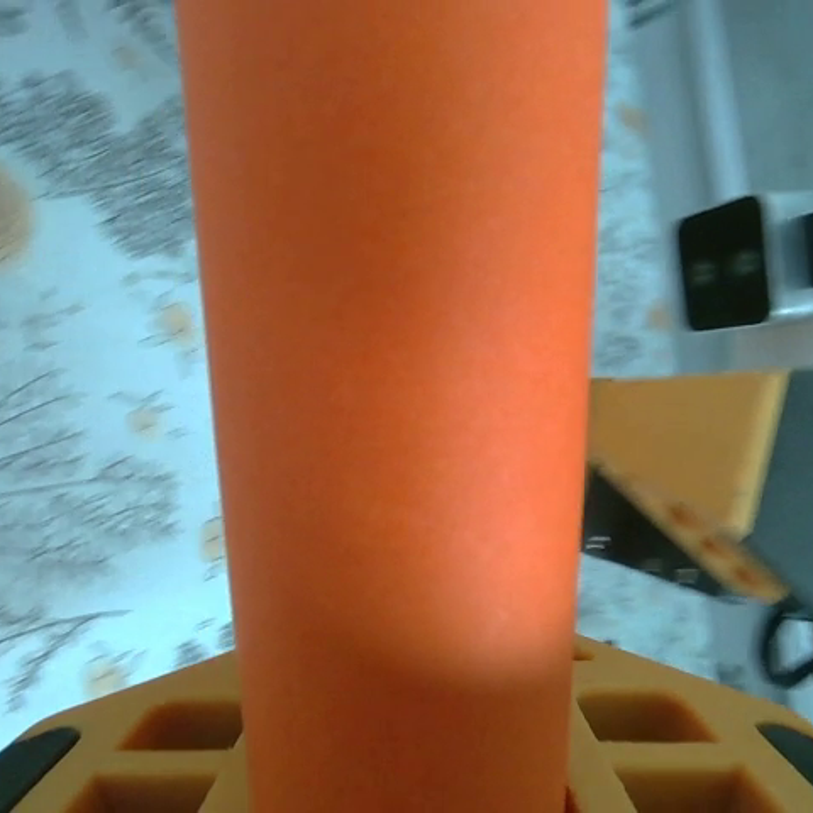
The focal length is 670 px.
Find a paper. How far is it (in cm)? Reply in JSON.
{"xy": [393, 339], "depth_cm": 4.2}
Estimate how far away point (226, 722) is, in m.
0.072
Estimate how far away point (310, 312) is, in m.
0.043
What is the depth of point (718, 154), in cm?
68.3
